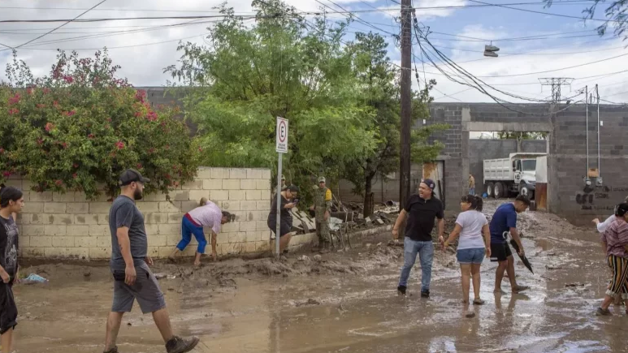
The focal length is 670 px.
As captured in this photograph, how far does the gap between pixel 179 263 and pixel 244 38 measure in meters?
5.55

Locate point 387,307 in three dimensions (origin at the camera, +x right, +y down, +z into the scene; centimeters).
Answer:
(98, 176, 907)

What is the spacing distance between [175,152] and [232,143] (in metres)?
2.59

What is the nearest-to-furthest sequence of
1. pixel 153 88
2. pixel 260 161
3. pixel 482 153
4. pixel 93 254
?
1. pixel 93 254
2. pixel 260 161
3. pixel 153 88
4. pixel 482 153

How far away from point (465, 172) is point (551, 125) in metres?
3.87

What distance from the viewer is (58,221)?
39.0ft

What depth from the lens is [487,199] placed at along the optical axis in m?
35.6

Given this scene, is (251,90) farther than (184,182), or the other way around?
(251,90)

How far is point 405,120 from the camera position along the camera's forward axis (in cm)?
1633

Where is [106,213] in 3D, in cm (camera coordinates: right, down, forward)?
(-380, 67, 1199)

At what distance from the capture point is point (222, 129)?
14.7 meters

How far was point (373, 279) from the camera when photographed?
453 inches

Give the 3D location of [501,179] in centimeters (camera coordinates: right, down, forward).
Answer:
(1052, 17, 3820)

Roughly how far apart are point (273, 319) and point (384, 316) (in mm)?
1407

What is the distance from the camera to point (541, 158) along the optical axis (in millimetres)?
27023

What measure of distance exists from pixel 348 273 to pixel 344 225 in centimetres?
482

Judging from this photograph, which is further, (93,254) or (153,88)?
(153,88)

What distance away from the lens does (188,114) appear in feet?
49.7

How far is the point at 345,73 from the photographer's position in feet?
50.9

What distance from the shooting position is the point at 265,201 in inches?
542

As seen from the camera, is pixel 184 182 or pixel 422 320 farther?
pixel 184 182

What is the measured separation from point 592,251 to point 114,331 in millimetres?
13820

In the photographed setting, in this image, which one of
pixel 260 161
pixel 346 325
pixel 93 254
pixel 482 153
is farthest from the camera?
pixel 482 153
